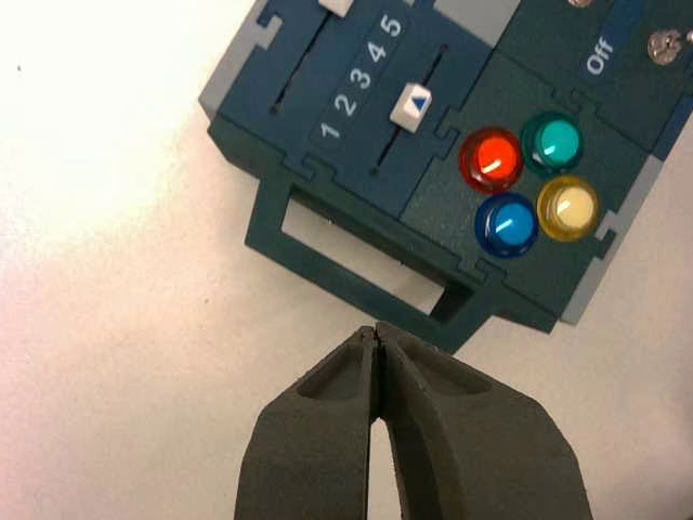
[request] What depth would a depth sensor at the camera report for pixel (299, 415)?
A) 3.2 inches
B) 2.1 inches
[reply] A) 3.2 inches
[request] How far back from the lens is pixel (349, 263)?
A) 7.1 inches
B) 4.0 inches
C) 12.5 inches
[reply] C) 12.5 inches
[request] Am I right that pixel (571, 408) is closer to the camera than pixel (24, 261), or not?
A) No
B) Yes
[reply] A) No
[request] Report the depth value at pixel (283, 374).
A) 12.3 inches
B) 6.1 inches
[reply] A) 12.3 inches
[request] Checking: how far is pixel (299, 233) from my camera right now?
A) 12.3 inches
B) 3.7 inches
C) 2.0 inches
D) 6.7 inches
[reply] A) 12.3 inches
